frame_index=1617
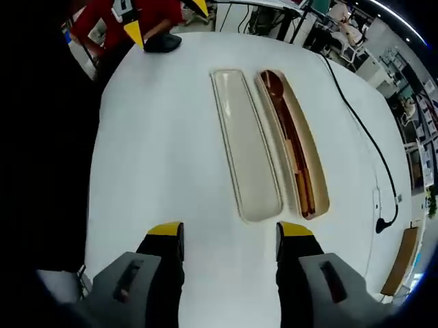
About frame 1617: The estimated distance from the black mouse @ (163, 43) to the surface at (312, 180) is 39 cm.
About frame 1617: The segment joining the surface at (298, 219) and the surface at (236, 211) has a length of 8 cm.
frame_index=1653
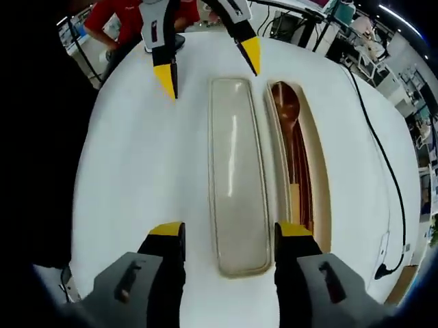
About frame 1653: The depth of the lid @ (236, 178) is 14 cm.
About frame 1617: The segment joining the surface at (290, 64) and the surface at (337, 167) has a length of 25 cm.
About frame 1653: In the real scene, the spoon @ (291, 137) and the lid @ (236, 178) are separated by 7 cm, point to point.
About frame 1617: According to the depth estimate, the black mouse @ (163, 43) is 22 cm from the camera.
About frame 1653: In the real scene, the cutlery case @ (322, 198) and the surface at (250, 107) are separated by 13 cm, point to point.
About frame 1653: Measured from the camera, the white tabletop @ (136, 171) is 14 cm away.
